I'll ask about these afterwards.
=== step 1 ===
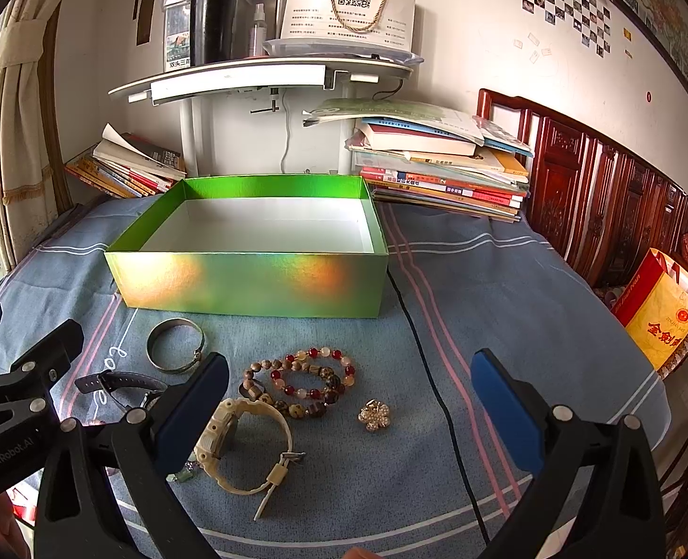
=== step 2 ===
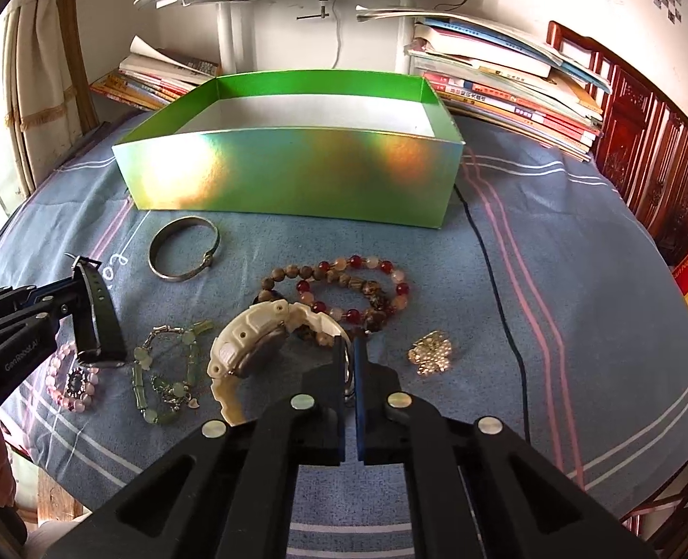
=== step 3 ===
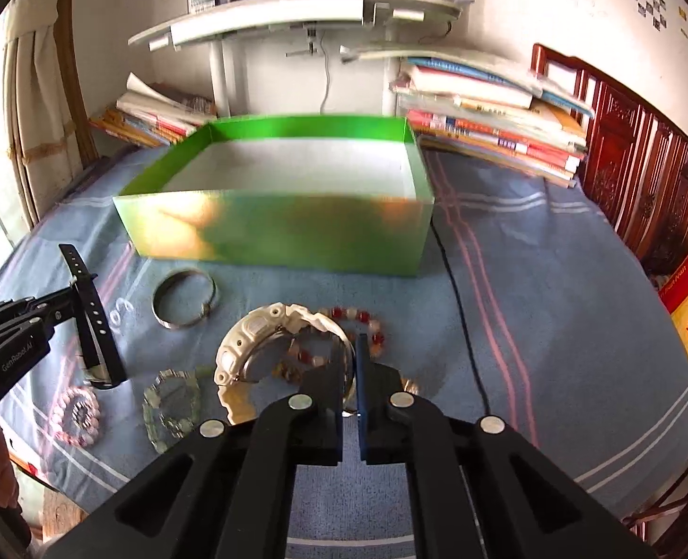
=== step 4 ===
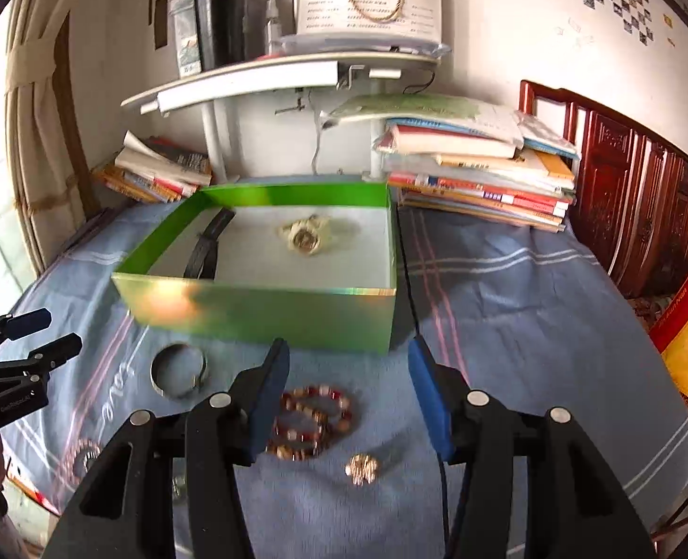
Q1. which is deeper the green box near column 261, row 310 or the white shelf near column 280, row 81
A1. The white shelf.

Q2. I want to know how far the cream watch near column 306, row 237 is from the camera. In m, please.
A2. About 0.350 m.

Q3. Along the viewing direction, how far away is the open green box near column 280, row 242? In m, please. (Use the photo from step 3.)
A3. About 0.218 m.

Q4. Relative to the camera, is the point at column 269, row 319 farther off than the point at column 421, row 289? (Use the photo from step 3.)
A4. No.

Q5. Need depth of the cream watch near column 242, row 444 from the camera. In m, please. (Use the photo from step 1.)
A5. About 0.171 m.

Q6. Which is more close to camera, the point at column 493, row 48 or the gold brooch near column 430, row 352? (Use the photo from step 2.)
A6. The gold brooch near column 430, row 352.

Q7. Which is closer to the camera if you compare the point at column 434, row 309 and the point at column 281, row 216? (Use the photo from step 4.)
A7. The point at column 434, row 309.

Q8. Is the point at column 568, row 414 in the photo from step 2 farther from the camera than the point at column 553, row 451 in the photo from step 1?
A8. Yes.

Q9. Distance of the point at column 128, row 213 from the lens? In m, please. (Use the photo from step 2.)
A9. About 0.227 m.

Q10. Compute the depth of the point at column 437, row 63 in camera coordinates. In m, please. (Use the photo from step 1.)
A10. About 0.511 m.

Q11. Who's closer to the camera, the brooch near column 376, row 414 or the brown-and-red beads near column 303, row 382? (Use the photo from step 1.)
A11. The brooch.

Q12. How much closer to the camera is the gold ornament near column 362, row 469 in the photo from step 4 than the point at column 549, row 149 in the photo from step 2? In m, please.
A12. 0.139 m.

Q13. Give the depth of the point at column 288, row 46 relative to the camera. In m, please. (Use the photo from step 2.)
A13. About 0.461 m.

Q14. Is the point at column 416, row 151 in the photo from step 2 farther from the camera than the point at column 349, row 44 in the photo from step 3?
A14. No.

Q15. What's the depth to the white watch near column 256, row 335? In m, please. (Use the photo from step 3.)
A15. About 0.128 m.

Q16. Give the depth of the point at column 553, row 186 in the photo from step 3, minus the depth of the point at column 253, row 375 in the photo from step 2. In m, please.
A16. 0.214 m.

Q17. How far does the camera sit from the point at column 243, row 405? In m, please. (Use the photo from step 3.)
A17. About 0.129 m.

